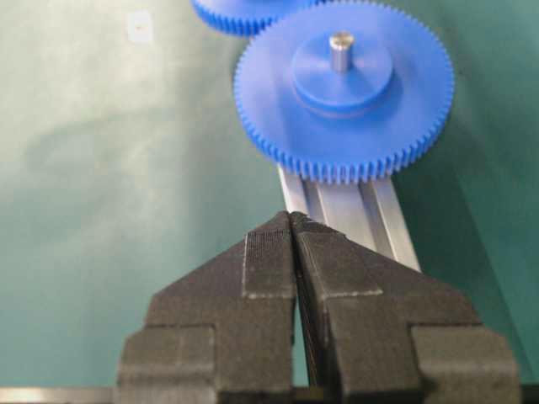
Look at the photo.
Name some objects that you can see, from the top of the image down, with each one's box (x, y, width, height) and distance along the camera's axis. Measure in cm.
- blue plastic gear: [234, 2, 220, 181]; 28.4 cm
- metal shaft: [329, 31, 26, 42]; 27.5 cm
- aluminum rail: [278, 167, 142, 105]; 31.0 cm

